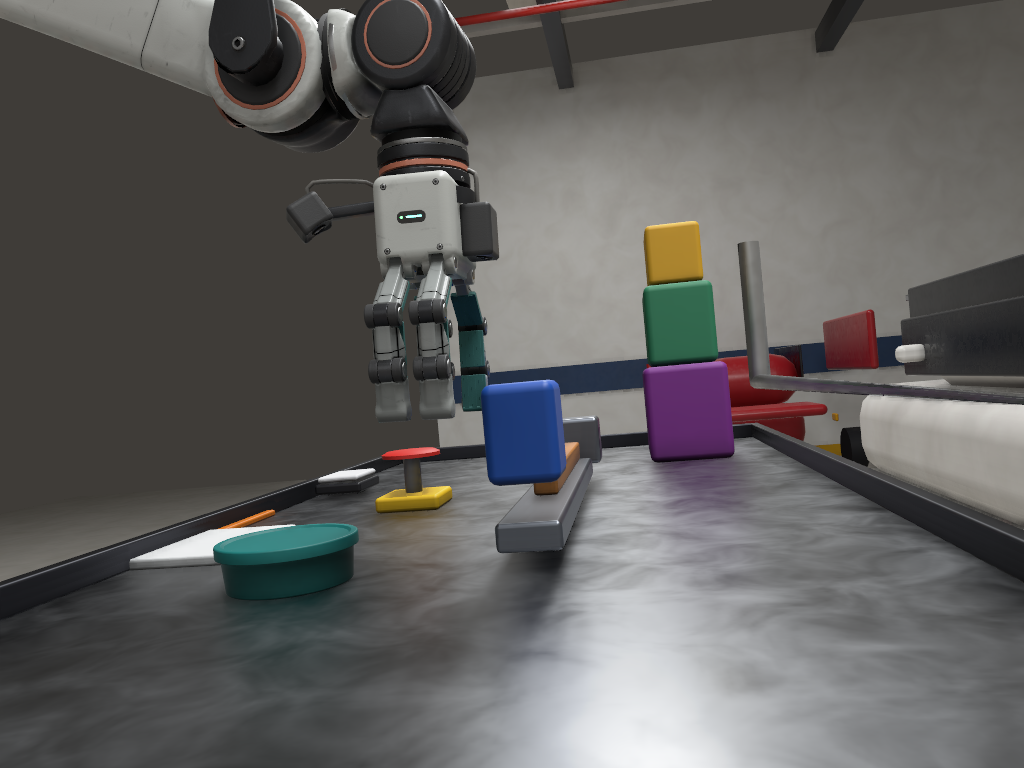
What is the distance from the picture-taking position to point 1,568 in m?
5.89

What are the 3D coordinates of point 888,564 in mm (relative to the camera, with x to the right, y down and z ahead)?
(237, 114, 509)

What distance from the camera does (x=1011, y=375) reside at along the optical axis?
2894 mm

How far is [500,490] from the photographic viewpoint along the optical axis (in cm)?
103.0

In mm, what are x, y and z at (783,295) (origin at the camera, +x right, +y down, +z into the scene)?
(2752, -897, 8191)

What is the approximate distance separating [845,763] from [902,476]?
4409mm

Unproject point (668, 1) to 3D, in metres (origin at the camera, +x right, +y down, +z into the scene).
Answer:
(1.318, -3.221, 6.806)

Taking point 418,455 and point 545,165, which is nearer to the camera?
point 418,455

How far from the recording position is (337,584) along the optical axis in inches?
22.84

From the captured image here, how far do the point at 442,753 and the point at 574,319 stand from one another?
27.153ft

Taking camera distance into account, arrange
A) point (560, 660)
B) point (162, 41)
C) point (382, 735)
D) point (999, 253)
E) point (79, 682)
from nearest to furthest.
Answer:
point (382, 735), point (560, 660), point (79, 682), point (162, 41), point (999, 253)

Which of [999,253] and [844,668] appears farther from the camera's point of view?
[999,253]

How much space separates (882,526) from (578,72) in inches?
336.58

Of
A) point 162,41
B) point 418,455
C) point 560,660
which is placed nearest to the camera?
point 560,660

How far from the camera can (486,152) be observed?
8622 mm

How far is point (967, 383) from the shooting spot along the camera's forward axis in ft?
11.95

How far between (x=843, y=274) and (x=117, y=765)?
8620 mm

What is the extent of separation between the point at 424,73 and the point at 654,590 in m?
0.36

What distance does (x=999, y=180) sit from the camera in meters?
7.88

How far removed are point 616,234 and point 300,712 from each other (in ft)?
27.36

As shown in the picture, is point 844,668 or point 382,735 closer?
point 382,735

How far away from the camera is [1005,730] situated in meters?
0.28

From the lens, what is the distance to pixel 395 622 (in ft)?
1.57
